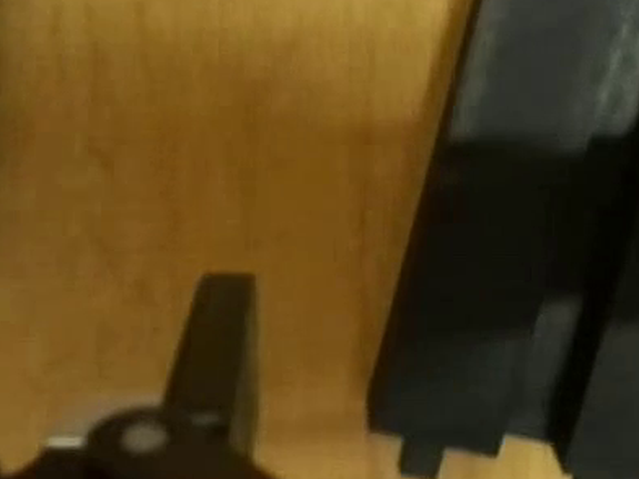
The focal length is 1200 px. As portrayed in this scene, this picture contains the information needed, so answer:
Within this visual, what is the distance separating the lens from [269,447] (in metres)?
0.246

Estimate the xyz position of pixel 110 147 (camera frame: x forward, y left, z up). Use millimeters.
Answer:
(229, 40, 18)

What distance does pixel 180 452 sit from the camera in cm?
11.2

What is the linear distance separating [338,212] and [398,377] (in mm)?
34

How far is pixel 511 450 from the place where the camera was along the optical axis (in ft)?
0.807

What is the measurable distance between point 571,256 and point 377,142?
0.043m

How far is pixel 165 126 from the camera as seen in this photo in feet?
0.750

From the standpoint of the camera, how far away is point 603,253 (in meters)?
0.225

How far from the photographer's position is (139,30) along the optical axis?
0.735 ft

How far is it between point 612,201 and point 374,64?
0.052 metres

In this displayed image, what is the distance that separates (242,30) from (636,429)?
0.107m

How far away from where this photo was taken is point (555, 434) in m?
0.238

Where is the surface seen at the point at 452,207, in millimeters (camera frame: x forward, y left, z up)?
(220, -25, 6)

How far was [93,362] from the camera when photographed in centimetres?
24.1

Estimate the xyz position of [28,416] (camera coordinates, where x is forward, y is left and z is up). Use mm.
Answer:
(243, 58, -35)

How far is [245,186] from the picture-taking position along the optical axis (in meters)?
0.232
